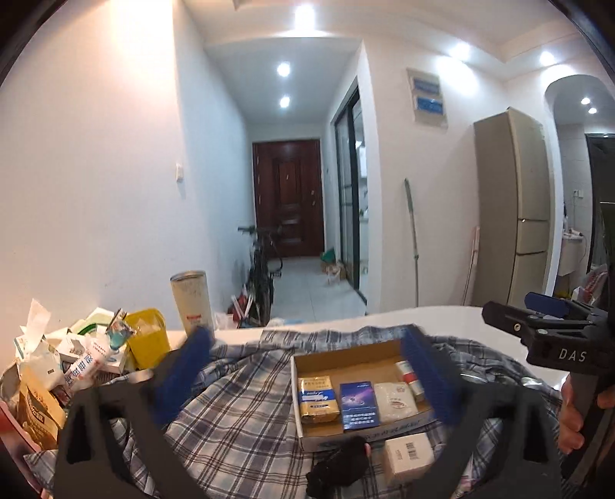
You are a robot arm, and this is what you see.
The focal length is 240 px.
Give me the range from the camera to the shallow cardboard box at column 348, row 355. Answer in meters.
~0.398 m

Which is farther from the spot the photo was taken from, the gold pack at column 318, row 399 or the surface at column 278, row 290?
the surface at column 278, row 290

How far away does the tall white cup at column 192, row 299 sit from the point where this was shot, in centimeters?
~44.0 cm

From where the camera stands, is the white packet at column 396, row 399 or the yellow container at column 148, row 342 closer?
the white packet

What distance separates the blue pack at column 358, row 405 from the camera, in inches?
~11.0 in

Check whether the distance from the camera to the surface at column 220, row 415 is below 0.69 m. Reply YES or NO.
YES

